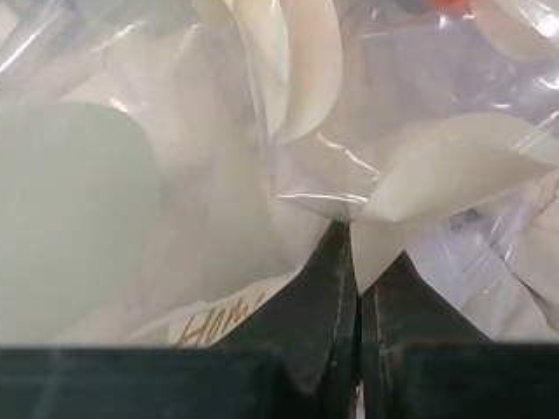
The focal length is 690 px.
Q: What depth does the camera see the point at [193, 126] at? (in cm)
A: 18.9
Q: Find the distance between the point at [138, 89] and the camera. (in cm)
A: 18.9
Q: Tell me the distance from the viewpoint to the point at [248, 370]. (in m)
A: 0.038
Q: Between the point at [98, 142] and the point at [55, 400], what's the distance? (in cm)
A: 16.0
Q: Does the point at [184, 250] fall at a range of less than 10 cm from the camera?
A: no
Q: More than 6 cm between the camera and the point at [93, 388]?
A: no
